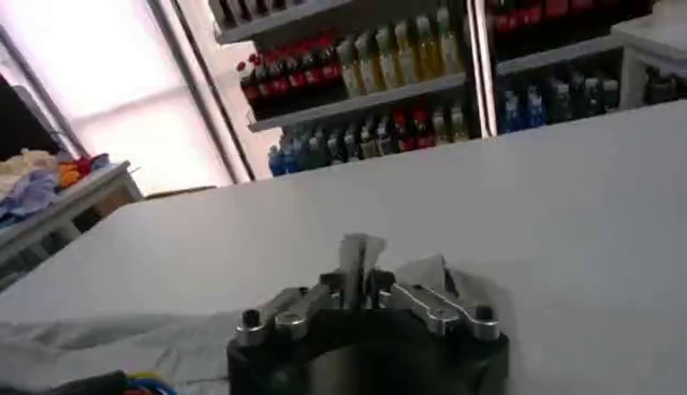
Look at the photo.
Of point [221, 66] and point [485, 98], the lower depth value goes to point [485, 98].
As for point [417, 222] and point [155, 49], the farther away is point [155, 49].
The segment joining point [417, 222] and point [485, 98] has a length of 859 millimeters.
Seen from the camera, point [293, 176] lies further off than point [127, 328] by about 264 millimeters.
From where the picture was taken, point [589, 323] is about 258 millimeters away.
